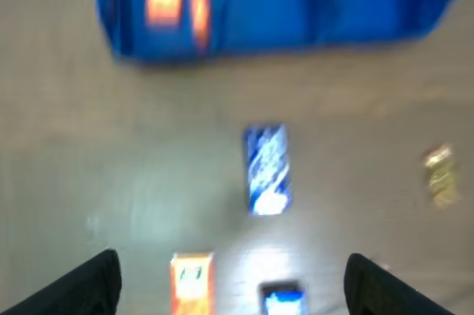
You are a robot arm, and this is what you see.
Verify: TCP axis passes within 0.026 m of the blue candy at (267, 169).
1: Yes
2: No
2
pointing at the orange candy at (192, 290): required horizontal and vertical move
1: 0.04 m to the left, 0.16 m up
2: 0.04 m to the left, 0.16 m down
3: 0.04 m to the right, 0.16 m up
4: 0.04 m to the right, 0.16 m down
2
How far forward along the gripper's pointing direction does the blue candy at (267, 169) sit relative to the gripper's fingertips?
1: 0.17 m
2: 0.30 m
1
